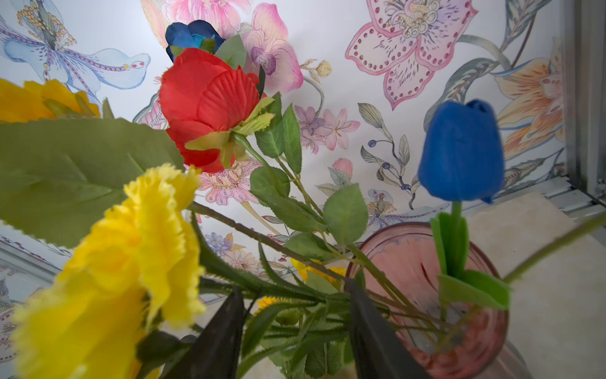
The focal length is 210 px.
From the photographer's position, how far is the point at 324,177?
14.76 inches

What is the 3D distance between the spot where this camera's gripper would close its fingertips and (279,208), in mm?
74

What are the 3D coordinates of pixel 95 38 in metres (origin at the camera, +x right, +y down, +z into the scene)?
(-0.272, -0.181, 0.286)

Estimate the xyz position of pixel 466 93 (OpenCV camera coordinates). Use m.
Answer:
(0.226, -0.110, 0.280)

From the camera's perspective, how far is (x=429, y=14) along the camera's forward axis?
23.9 centimetres

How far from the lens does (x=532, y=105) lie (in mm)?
282

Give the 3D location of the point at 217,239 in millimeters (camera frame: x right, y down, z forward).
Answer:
(-186, 128, 501)

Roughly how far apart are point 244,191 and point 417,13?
353 millimetres

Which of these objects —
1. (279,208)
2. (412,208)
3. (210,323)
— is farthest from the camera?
(412,208)

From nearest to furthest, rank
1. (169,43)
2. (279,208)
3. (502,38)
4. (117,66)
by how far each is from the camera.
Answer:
(279,208) → (169,43) → (502,38) → (117,66)

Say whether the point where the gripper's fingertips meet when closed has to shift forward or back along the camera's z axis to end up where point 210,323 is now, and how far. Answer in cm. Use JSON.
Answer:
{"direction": "back", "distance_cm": 2.2}

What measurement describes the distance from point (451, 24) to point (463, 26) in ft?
0.04

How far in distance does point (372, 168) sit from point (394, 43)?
168 mm

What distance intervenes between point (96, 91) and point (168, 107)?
0.983 feet

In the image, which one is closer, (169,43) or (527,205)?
(169,43)

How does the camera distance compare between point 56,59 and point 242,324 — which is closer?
point 242,324

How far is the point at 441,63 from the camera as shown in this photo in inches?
10.39

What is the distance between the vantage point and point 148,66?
0.981ft

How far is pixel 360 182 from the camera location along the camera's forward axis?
1.226 feet

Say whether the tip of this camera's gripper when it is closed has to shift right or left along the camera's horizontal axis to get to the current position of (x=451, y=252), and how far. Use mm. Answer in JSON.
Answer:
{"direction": "right", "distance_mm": 93}

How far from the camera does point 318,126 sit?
325mm

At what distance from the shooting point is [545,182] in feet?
1.09

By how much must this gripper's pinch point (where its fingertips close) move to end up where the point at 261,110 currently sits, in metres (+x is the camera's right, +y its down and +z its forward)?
(-0.027, -0.101, 0.064)

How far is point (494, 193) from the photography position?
94mm

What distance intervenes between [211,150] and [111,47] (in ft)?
0.89

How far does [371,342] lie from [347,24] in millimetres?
289

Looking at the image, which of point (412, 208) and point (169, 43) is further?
point (412, 208)
